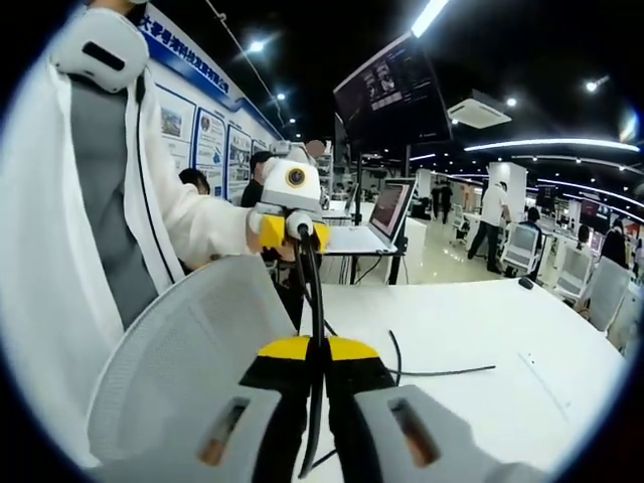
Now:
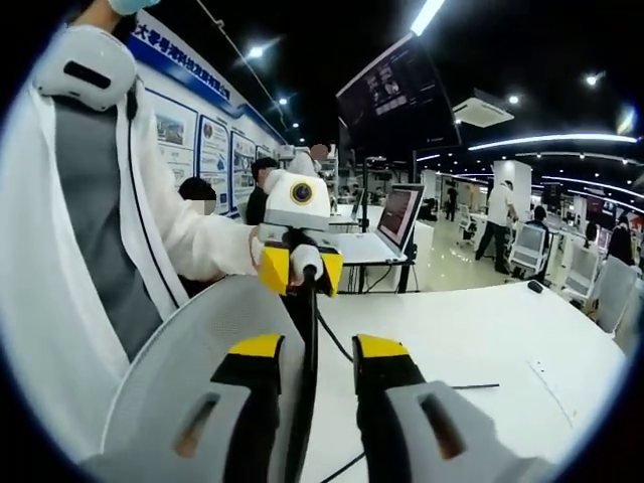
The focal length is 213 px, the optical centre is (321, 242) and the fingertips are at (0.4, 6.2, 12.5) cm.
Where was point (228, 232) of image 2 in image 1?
[226, 214]
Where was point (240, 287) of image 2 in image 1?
[234, 267]
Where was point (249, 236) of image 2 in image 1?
[246, 216]
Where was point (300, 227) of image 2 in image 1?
[293, 208]
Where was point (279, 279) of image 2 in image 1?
[276, 235]
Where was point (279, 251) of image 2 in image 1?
[276, 217]
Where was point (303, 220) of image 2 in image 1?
[296, 201]
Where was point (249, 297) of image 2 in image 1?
[242, 278]
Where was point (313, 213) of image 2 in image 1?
[306, 196]
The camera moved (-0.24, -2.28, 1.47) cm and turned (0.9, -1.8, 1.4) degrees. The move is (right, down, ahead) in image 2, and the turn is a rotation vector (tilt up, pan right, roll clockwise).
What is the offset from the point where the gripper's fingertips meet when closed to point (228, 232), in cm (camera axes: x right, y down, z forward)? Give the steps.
In image 1: (226, 214)
Lens distortion: too large to triangulate
Depth ≈ 30.1 cm
Right of the camera ≈ -14.0 cm
Down from the camera ≈ -1.4 cm
Offset = (right, down, depth) − fingertips = (-14.0, -1.4, 30.1) − (0.4, 6.2, 12.5) = (-14.4, -7.6, 17.6) cm
Would the fingertips close on that exact spot? no
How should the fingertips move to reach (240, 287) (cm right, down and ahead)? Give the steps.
In image 1: (234, 267)
Lens distortion: too large to triangulate
Depth ≈ 34.4 cm
Right of the camera ≈ -13.9 cm
Down from the camera ≈ 7.8 cm
Offset = (right, down, depth) − fingertips = (-13.9, 7.8, 34.4) − (0.4, 6.2, 12.5) = (-14.3, 1.6, 21.9) cm
Would the fingertips close on that exact spot? no
